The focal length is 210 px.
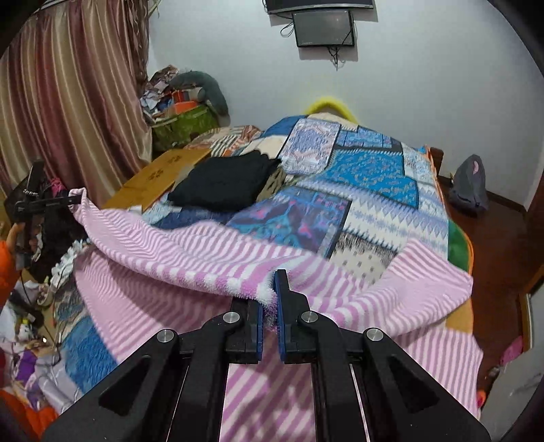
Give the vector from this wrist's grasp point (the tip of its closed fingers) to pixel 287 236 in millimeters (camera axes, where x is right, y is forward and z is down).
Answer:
(37, 234, -19)

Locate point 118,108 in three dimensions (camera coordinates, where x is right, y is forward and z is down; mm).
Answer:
(-1260, 1260, -1011)

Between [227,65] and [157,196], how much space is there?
138.7cm

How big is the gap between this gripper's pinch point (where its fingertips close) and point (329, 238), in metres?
0.245

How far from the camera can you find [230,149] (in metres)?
1.033

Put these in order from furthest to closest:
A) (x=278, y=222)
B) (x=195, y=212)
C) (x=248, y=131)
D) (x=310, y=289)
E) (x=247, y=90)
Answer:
(x=247, y=90) > (x=248, y=131) > (x=195, y=212) > (x=278, y=222) > (x=310, y=289)

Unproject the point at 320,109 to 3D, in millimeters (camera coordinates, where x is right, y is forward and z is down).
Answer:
(401, 1330, -854)

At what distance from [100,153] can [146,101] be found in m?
0.668

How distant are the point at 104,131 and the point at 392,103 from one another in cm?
221.1

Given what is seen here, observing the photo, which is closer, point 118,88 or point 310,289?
point 310,289

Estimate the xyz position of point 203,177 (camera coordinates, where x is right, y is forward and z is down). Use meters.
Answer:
(-0.161, 0.522, -0.129)

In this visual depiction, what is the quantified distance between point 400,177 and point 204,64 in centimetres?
185.3

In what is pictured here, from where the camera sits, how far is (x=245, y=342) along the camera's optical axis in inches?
2.66

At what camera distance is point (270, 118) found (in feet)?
5.150

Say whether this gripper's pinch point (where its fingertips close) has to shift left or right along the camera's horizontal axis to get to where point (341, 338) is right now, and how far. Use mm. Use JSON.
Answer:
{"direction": "right", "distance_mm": 25}

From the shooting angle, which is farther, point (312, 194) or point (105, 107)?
point (105, 107)

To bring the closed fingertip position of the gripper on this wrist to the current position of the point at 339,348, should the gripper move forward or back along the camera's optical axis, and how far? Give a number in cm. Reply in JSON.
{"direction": "back", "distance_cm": 7.2}

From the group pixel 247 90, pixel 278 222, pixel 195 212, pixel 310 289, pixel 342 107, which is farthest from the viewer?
pixel 247 90

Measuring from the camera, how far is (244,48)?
3.909ft

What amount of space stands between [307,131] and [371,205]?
1.425 ft

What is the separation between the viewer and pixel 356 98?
1.170 metres

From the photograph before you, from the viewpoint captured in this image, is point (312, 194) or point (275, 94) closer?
point (312, 194)

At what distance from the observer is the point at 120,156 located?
4.598 feet

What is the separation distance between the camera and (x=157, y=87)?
4.689 ft

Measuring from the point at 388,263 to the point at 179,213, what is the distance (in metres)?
0.472

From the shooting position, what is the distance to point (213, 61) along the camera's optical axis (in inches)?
52.99

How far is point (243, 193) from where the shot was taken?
1.488 ft
